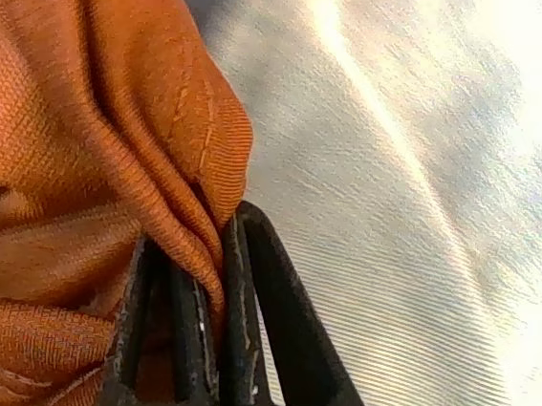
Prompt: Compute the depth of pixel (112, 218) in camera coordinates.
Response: 14.7 cm.

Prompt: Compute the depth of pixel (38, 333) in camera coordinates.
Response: 14.2 cm.

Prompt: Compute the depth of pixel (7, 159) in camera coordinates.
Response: 14.1 cm.

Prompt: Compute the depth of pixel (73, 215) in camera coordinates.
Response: 15.2 cm.

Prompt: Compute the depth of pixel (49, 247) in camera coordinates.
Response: 15.2 cm.

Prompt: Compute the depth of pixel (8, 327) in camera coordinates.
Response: 14.4 cm.

